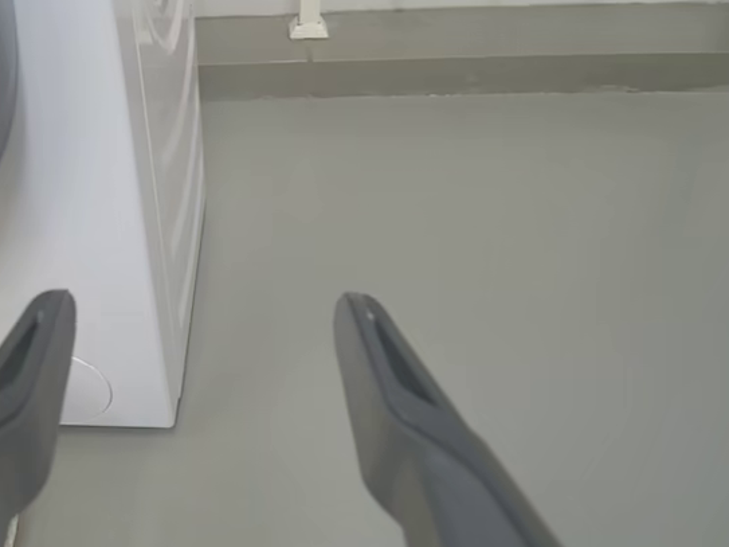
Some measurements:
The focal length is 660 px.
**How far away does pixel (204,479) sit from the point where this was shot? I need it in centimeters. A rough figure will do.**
Pixel (204,479) has a depth from the camera of 57 centimeters.

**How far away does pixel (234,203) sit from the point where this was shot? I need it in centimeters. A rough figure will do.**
Pixel (234,203) has a depth from the camera of 87 centimeters.

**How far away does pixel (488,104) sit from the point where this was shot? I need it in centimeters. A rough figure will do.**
Pixel (488,104) has a depth from the camera of 111 centimeters.

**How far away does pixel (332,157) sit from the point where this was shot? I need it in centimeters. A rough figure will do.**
Pixel (332,157) has a depth from the camera of 96 centimeters.

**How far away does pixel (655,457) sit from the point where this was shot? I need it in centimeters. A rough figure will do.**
Pixel (655,457) has a depth from the camera of 65 centimeters.

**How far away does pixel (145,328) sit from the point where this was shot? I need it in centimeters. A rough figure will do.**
Pixel (145,328) has a depth from the camera of 50 centimeters.

